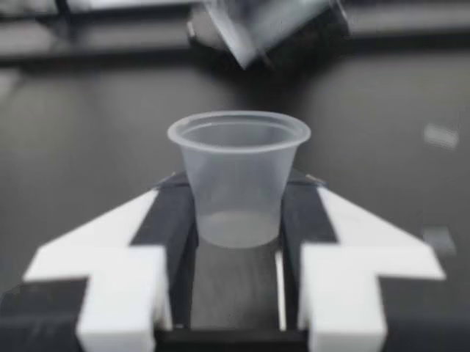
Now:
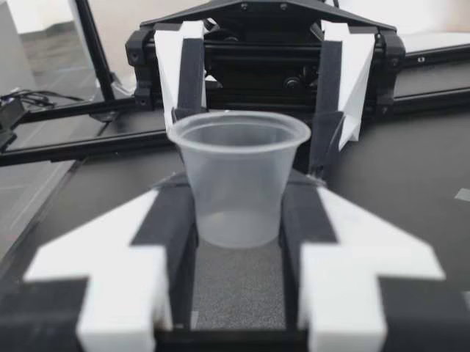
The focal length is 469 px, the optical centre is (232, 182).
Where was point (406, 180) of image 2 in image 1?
[374, 116]
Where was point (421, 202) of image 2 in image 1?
[388, 138]
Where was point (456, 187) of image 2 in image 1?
[424, 126]
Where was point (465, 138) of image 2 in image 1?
[437, 80]
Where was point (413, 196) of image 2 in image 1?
[381, 133]
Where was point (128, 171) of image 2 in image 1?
[81, 89]
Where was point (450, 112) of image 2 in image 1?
[424, 53]
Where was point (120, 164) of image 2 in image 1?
[72, 82]
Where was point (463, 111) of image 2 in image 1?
[437, 52]
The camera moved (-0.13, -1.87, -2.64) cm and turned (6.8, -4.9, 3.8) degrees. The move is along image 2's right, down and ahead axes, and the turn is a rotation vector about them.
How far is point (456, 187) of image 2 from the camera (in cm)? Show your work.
In image 1: (424, 126)
Lens distortion: small
Corrected for the turn = (424, 126) rotated by (-6.8, 4.9, -3.8) degrees = (468, 167)
Parallax in y = 167 - 187 = -20 px
Pixels from centre = 167 - 182 = -15 px
Depth = (focal length × move down - pixels from centre × move ahead) / parallax = (469 × (-1.87) - (-15) × (-2.64)) / (-20) = (-877.03 - 39.6) / (-20) = -916.63 / (-20) = 45.8 cm
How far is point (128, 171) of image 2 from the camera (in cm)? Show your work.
In image 1: (81, 89)
Lens distortion: small
Corrected for the turn = (81, 89) rotated by (-6.8, 4.9, -3.8) degrees = (122, 156)
Parallax in y = 156 - 171 = -15 px
Pixels from centre = 156 - 182 = -26 px
Depth = (focal length × move down - pixels from centre × move ahead) / parallax = (469 × (-1.87) - (-26) × (-2.64)) / (-15) = (-877.03 - 68.64) / (-15) = -945.67 / (-15) = 63.0 cm
